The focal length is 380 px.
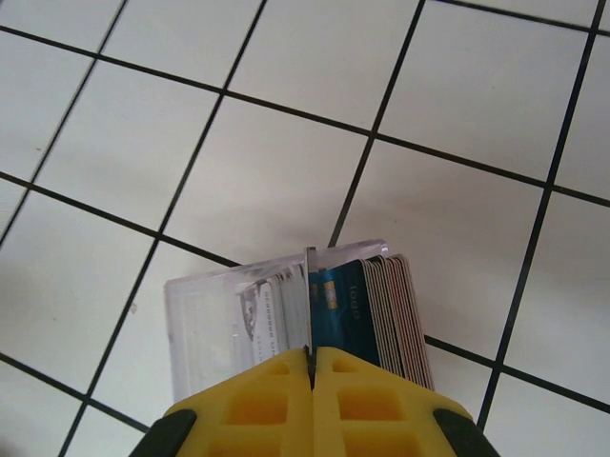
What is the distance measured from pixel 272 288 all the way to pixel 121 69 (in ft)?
0.67

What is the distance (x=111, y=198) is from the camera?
9.25 inches

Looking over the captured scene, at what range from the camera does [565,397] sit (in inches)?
7.14

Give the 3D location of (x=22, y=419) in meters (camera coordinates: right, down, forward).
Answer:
(-0.161, 0.107, 0.213)

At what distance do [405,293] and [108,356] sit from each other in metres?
0.18

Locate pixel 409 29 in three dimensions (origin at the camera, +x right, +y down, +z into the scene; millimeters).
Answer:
(65, -127, 232)

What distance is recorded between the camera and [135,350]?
0.699 ft

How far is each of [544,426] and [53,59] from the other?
374mm

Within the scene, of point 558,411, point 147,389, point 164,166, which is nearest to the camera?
point 558,411

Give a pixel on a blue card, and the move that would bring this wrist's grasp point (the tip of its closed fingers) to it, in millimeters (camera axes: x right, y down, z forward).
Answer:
(344, 304), offset (11, -11, 33)

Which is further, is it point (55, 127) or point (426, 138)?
point (55, 127)

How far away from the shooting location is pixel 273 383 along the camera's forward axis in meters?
0.07

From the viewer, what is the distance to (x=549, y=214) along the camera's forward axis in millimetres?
199

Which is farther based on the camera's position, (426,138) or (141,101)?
(141,101)

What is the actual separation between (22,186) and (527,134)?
0.31 metres

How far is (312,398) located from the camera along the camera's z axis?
0.07 meters

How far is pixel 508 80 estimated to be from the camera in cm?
21.7

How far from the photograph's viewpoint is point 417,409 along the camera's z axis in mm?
63

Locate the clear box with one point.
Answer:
(210, 324)
